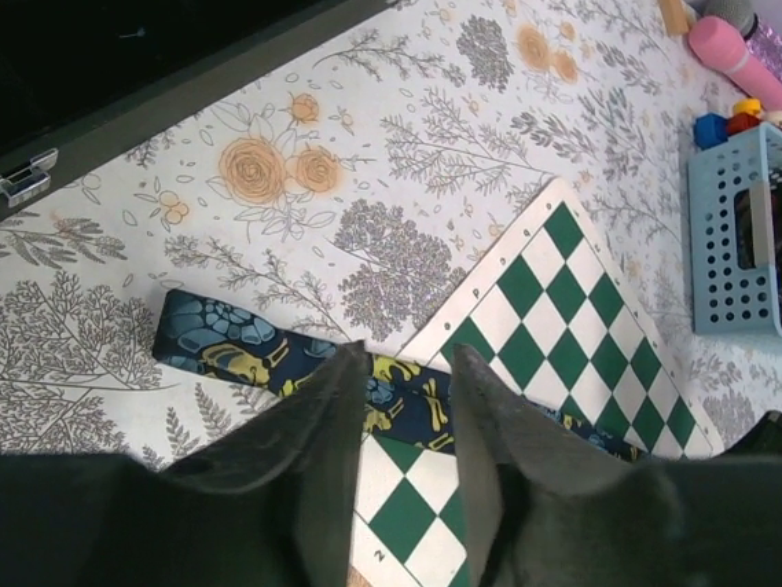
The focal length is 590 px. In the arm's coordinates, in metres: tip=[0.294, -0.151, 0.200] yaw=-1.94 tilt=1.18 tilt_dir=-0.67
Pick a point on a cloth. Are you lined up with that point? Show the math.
Cloth: at (216, 340)
Spot straight below the gripper: (192, 378)
Error right in the image ≈ 0.002 m
Error up in the image ≈ 0.018 m
Image right, in the arm's axes = (cos(yaw), sin(yaw)) = (cos(-1.94), sin(-1.94)) = (-0.361, -0.933)
Image up, in the arm's axes = (-sin(yaw), cos(yaw)) = (0.933, -0.361)
Move = error right × image right + error up × image up = 0.002 × (-0.361, -0.933) + 0.018 × (0.933, -0.361) = (0.016, -0.008) m
New position = tip + move = (0.294, -0.151) + (0.016, -0.008) = (0.310, -0.159) m
Distance to move = √(0.016² + (-0.008)²) = 0.018 m
Lined up (within 0.02 m)? 0.018 < 0.02, so yes
